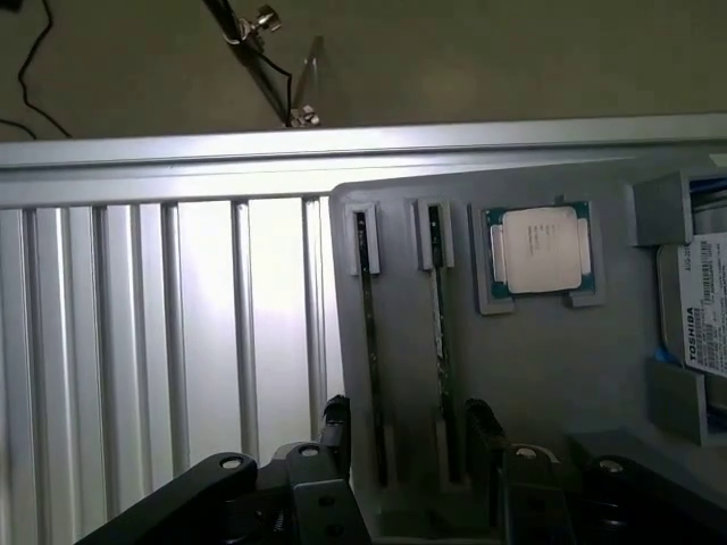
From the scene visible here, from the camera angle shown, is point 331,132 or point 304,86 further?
point 304,86

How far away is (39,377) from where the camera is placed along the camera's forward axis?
0.250 m

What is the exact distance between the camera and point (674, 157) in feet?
0.783

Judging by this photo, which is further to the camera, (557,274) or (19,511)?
(19,511)

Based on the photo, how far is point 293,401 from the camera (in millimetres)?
250

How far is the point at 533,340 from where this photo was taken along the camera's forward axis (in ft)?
0.769

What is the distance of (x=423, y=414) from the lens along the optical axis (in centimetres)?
23.4

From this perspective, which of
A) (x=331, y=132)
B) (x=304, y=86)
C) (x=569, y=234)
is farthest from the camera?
(x=304, y=86)

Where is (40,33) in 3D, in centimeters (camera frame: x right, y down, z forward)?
(-82.1, -62.2, 112.7)

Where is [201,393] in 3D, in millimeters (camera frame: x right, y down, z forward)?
(-91, 65, 250)

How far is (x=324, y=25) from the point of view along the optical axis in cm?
110.3

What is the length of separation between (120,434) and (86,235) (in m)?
0.114

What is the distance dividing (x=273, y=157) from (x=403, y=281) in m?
0.099

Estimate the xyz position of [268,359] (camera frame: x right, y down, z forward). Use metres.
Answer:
(-0.053, 0.046, 0.250)

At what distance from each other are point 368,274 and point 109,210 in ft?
0.493

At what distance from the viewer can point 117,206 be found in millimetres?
248

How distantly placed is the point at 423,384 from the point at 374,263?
0.071 m

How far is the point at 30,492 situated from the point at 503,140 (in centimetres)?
32.9

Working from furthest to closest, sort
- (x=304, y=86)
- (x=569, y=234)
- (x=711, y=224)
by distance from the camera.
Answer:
(x=304, y=86)
(x=569, y=234)
(x=711, y=224)

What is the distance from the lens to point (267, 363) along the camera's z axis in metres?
0.250

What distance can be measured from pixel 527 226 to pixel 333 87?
0.995 meters

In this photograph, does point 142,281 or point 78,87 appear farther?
point 78,87

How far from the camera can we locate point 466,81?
3.620 ft
